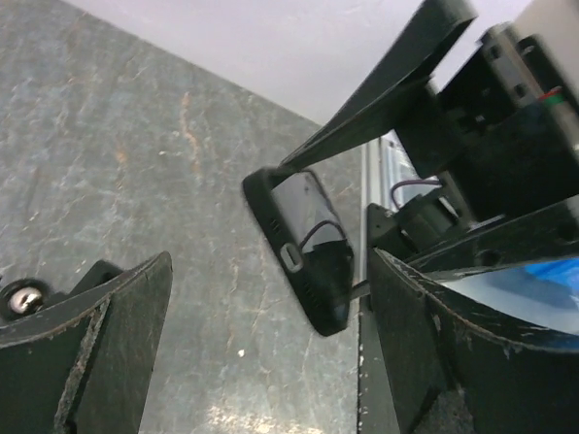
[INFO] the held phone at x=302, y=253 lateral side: right
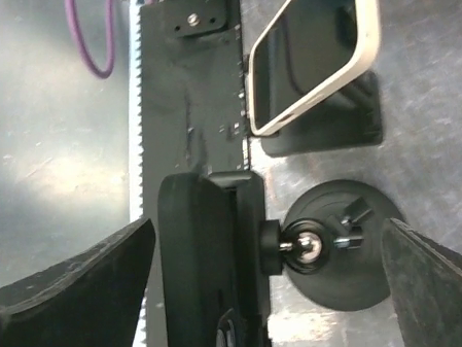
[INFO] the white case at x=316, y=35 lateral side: right
